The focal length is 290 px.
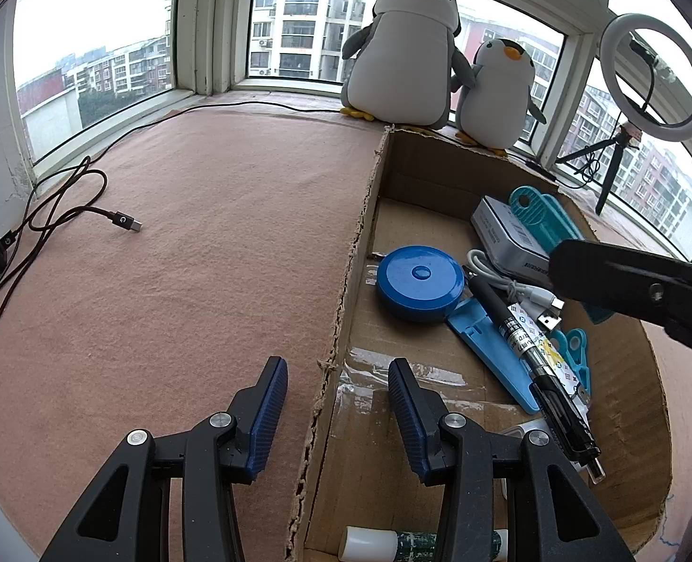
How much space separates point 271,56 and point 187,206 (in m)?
0.510

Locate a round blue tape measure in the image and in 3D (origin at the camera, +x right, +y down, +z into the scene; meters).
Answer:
[419,289], at (0.039, 0.004, 0.150)

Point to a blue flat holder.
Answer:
(488, 352)

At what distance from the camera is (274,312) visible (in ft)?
0.491

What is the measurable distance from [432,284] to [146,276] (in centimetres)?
17.0

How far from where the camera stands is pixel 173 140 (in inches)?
11.47

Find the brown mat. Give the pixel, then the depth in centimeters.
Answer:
(194,248), 17.2 centimeters

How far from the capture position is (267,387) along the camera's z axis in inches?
3.74

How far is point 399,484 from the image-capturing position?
0.097 metres

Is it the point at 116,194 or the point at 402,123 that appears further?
the point at 402,123

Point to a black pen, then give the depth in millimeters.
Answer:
(533, 360), 114 millimeters

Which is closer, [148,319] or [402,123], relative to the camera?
[148,319]

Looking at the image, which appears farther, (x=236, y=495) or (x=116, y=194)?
(x=116, y=194)

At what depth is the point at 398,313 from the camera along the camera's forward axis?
151 mm

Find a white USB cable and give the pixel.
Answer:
(521, 293)

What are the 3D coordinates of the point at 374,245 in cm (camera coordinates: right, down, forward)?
(1.9, -2.3, 18.9)

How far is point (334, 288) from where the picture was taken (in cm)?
16.8

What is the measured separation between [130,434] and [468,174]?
0.259 metres

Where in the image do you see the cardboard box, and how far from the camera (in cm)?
(360,229), 10.9 cm

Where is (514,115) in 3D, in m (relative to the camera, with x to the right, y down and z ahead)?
(0.286, -0.280, 0.373)

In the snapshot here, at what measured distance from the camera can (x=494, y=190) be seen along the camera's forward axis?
0.213 meters

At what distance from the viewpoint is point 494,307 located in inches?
5.70

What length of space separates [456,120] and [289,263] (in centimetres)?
44.4
